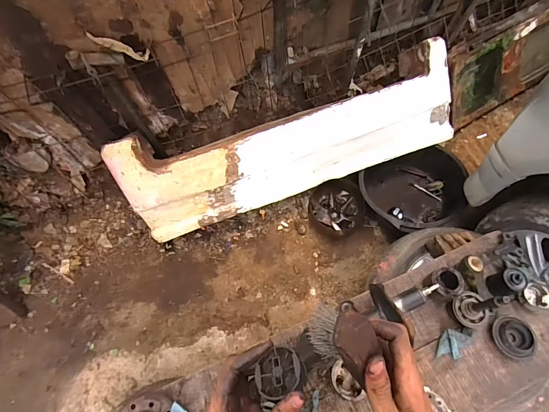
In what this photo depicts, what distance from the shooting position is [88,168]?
135.1 cm

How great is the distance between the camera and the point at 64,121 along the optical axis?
114.2cm

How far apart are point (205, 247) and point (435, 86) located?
116.1 cm

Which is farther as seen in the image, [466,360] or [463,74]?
[463,74]

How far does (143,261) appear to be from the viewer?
1.41 m

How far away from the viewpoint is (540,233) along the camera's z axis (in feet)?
3.39

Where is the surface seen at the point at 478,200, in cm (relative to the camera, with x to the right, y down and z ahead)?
(74.9, -2.1, 118.7)

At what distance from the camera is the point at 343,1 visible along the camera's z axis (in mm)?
1306

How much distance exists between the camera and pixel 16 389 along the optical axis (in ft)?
3.94

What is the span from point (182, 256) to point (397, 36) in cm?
132.7

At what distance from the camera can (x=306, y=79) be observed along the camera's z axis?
1.52 m

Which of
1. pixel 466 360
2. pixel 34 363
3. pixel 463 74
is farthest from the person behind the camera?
pixel 463 74

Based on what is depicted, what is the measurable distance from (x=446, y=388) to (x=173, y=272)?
1.05 meters

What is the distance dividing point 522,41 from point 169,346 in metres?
2.04

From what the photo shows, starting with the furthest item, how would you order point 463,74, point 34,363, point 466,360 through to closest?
point 463,74 → point 34,363 → point 466,360

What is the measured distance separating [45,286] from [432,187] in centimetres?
167.4

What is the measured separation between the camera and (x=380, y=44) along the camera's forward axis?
1444mm

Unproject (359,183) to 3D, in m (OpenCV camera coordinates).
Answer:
(0.361, -0.094, 1.394)

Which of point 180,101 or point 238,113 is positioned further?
point 238,113

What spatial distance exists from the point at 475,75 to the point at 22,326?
2.15 m

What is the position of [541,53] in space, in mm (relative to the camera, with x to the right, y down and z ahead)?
(1384, -790, 1670)

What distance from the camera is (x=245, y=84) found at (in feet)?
4.62

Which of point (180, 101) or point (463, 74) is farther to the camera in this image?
point (463, 74)
